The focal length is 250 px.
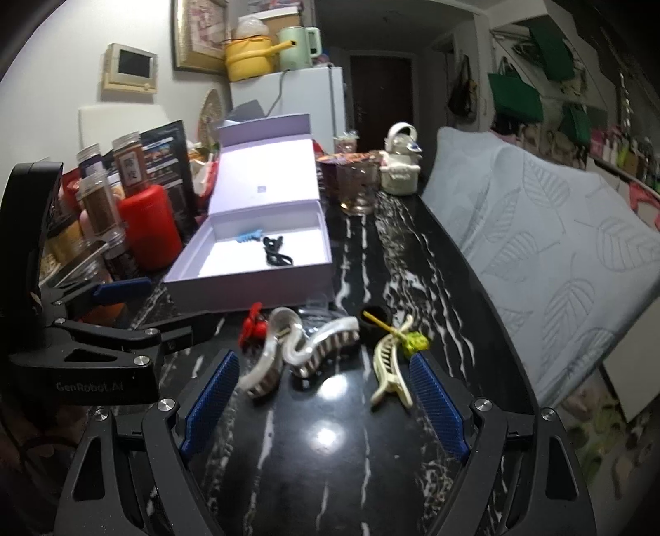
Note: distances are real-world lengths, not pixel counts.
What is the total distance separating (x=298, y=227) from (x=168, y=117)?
2.174 ft

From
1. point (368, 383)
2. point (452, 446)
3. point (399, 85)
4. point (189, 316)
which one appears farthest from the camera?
point (399, 85)

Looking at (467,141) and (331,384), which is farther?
(467,141)

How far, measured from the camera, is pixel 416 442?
17.3 centimetres

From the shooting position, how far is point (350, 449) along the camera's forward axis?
0.175 metres

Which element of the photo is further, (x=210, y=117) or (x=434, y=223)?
(x=210, y=117)

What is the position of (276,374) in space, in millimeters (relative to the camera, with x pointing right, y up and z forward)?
(-46, -90, 230)

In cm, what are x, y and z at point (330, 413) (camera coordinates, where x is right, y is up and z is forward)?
(0.5, -11.8, 20.4)

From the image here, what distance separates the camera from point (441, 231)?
1.524ft

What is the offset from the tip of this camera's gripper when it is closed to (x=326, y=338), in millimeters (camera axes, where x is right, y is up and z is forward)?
(0, -16, 101)

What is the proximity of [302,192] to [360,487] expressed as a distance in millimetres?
470

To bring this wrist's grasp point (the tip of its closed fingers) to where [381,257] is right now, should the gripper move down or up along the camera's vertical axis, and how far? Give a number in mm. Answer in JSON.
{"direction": "up", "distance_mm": 74}

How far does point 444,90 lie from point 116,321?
3.507 meters

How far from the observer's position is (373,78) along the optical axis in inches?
109.40

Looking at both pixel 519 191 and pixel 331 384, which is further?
pixel 519 191

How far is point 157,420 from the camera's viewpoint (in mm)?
60

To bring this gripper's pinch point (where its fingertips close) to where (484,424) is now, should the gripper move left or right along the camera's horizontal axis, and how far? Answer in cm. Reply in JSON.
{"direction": "right", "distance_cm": 5.1}

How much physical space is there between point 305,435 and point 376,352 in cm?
10.1

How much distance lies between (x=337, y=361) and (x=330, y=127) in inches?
41.93

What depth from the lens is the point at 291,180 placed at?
48.2 centimetres

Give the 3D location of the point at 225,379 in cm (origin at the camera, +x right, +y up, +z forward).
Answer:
(-4.3, -4.2, 9.7)

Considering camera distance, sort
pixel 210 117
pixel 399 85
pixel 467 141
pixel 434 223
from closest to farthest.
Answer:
pixel 434 223 < pixel 210 117 < pixel 467 141 < pixel 399 85

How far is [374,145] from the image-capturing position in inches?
135.04

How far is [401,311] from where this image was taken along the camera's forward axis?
0.983ft

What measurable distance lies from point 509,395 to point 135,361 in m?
0.296

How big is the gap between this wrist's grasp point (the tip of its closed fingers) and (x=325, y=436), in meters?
0.111

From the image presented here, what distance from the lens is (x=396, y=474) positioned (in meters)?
0.152
